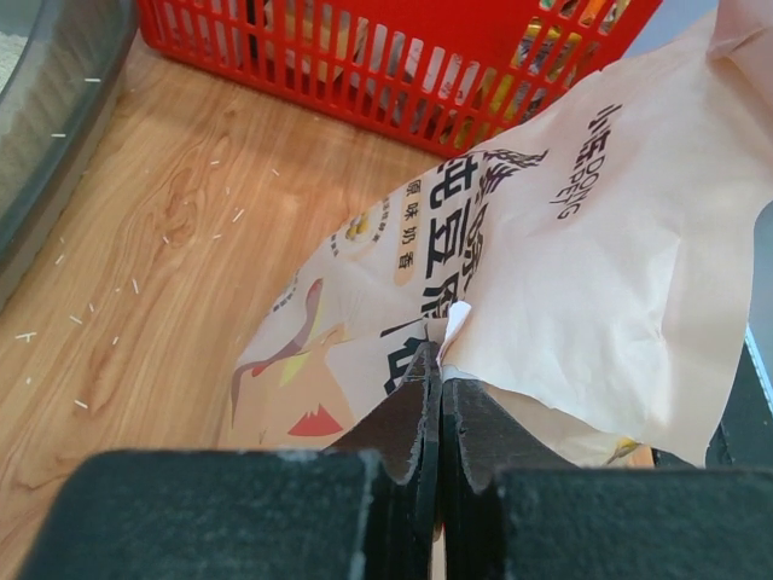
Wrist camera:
Operator: Of the two sideways gaps around the litter box seen at 24,57, is the gap to the left border the larger one?
Robot: no
Operator: Which way does the printed paper litter bag seen at 576,228 travel if it's shoved outward, away from the photo's middle, right or left?
Robot: right
